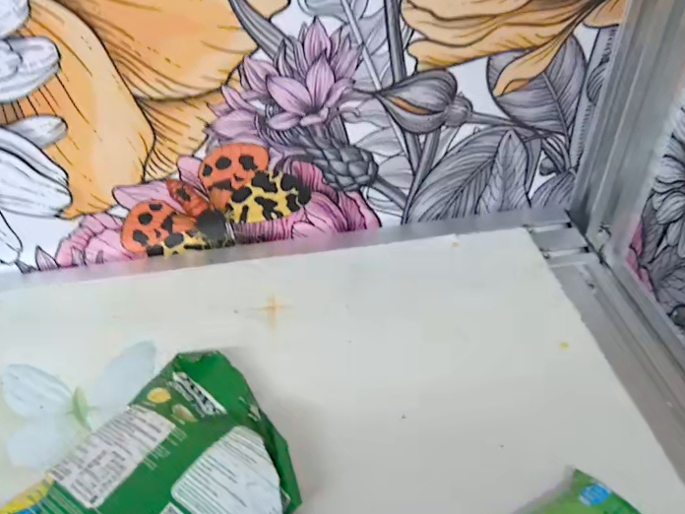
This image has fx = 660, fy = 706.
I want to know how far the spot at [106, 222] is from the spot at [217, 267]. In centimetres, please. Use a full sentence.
A straight line from the spot at [106, 222] to the spot at [217, 267] would be 9.7 centimetres long.
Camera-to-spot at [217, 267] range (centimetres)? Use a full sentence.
The spot at [217, 267] has a depth from the camera of 49.9 centimetres.
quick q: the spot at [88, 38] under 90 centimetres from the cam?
yes
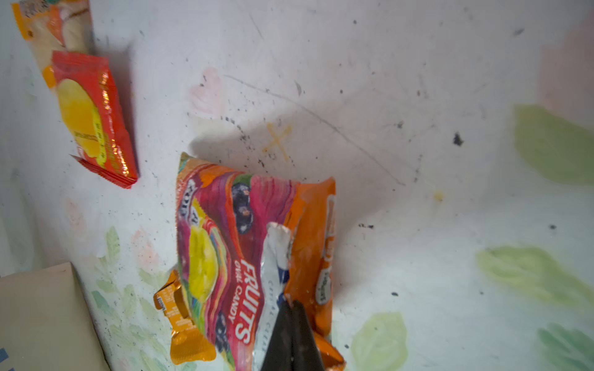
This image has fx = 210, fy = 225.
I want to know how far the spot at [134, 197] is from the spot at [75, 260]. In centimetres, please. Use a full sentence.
A straight line from the spot at [134, 197] to the spot at [75, 260] would be 20.8 centimetres long.
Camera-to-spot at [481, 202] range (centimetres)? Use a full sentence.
The spot at [481, 202] has a depth from the camera of 9.9 centimetres.
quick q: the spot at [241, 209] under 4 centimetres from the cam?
no
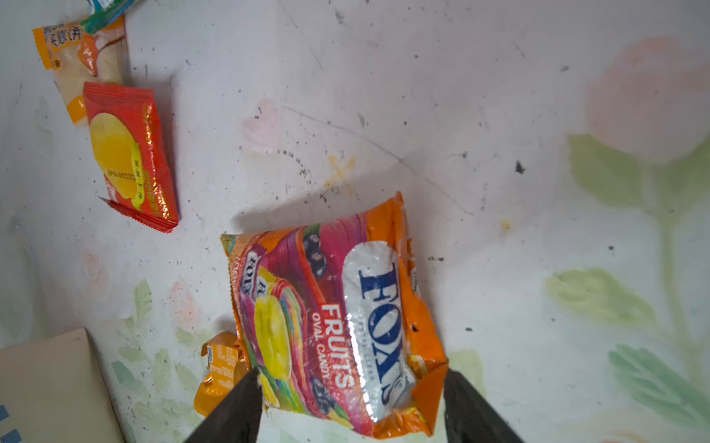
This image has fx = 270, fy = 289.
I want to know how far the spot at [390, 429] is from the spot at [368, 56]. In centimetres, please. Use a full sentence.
A straight line from the spot at [390, 429] to the spot at [368, 56] would be 19.3 centimetres long.
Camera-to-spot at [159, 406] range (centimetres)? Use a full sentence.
The spot at [159, 406] has a depth from the camera of 28.8 centimetres.
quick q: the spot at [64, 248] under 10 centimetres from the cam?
no
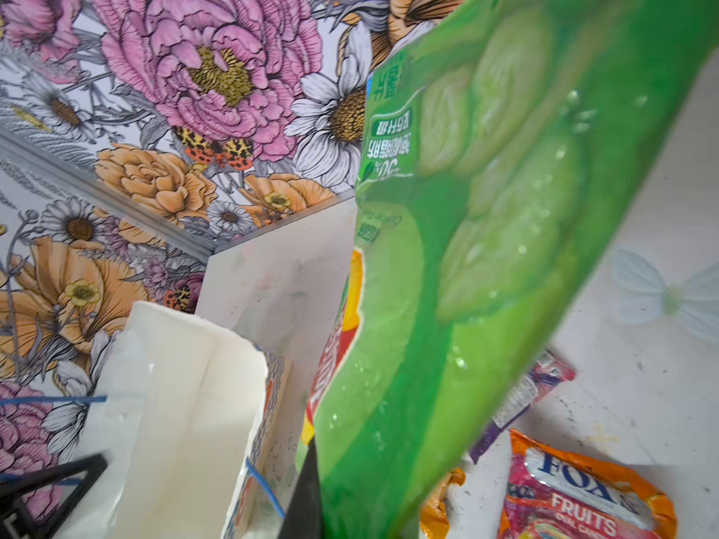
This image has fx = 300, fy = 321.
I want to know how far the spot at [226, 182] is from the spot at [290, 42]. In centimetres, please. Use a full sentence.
A straight line from the spot at [226, 182] to the spot at [290, 42] would be 34.3 centimetres long.
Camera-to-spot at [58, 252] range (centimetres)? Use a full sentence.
The spot at [58, 252] has a depth from the camera of 62.9 centimetres.
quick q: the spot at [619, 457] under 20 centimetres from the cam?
no
